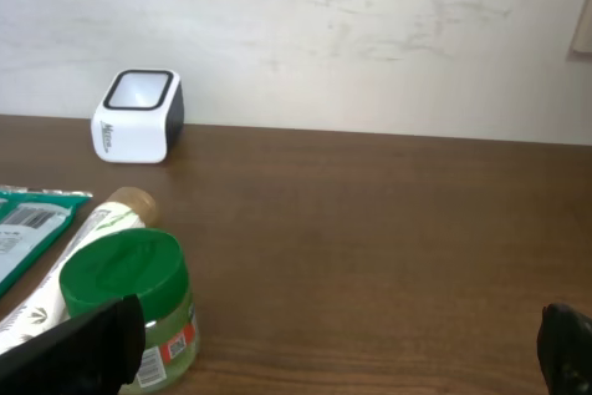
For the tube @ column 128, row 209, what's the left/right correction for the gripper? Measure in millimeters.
I'd say 176 mm to the left.
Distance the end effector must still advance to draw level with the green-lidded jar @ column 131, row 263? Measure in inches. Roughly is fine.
About 5 in, forward only.
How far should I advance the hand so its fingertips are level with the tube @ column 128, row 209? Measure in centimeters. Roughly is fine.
23 cm in the pointing direction.
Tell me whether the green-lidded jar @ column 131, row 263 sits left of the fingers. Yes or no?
Yes
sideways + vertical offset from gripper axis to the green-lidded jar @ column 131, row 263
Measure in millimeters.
Move 118 mm to the left and 73 mm down.
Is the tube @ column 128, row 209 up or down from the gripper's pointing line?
For pointing at the tube @ column 128, row 209, the required vertical shift in the end effector's frame is down.
